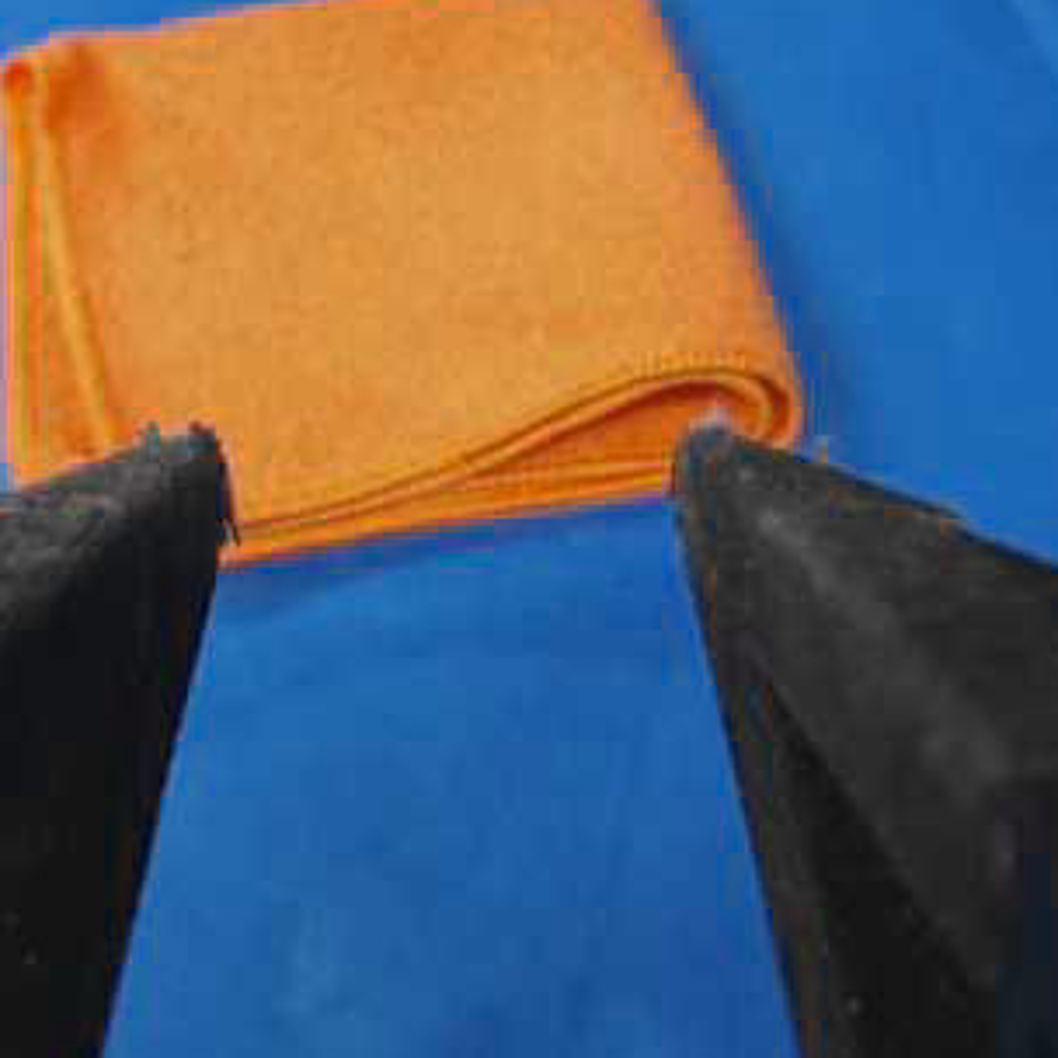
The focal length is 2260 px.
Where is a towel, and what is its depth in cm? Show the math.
Position in the image: (405, 231)
Edge pixels: (4, 321), (737, 206)
Size in pixels = sqrt((737 - 4)^2 + (321 - 206)^2) = 742 px
True size: about 14.7 cm
Depth = focal length * true size / size in pixels = 2260 * 14.7 / 742 = 44.8 cm
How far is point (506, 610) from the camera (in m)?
0.405
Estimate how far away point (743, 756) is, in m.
0.131
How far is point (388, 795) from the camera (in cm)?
38.1
